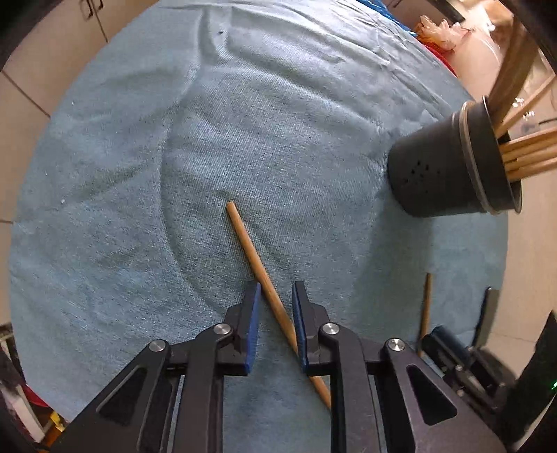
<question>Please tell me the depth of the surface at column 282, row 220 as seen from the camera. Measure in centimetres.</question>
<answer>Roughly 13 centimetres from the viewpoint.</answer>
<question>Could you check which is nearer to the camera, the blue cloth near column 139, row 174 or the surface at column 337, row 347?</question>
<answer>Closer: the surface at column 337, row 347</answer>
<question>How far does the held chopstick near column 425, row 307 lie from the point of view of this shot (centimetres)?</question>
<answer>I'd say 16 centimetres.</answer>
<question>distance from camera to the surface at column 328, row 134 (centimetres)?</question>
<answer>It's 14 centimetres away.</answer>
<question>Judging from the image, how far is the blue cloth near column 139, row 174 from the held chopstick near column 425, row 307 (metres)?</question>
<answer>About 0.25 metres apart.</answer>
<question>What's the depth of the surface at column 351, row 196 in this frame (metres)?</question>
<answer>Around 0.14 metres.</answer>
